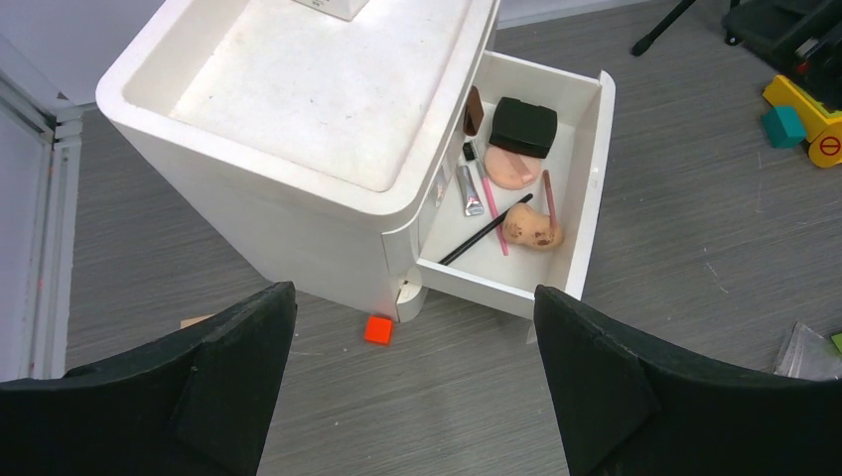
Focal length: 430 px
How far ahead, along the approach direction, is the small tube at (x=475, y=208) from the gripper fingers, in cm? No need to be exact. around 22 cm
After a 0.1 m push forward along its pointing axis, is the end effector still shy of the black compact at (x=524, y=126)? yes
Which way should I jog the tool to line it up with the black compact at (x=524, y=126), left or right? right
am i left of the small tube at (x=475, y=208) yes
